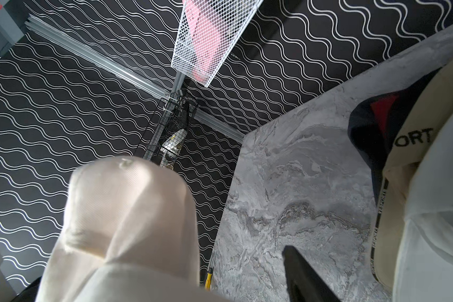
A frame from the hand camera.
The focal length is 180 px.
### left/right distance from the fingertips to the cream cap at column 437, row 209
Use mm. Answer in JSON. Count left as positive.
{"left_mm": -157}

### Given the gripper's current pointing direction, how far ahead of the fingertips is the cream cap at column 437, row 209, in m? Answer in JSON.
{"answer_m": 0.043}

